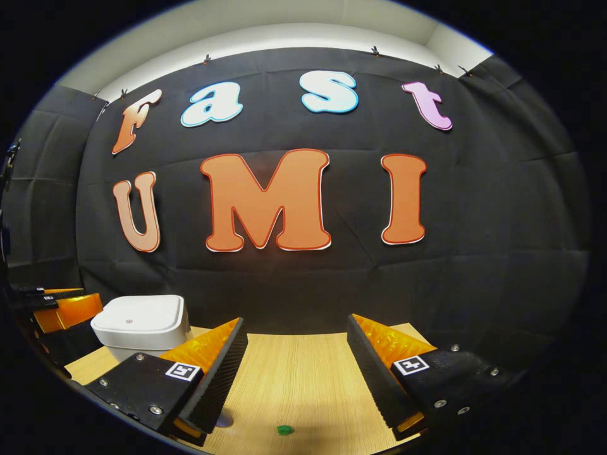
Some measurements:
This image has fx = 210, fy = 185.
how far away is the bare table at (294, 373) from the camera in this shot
42.1 centimetres
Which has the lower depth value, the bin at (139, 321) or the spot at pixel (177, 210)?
the bin at (139, 321)
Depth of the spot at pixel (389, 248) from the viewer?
57.1 centimetres
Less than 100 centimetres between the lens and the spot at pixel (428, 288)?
yep
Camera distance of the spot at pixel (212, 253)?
55.4 centimetres
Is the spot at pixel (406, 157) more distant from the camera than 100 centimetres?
nope
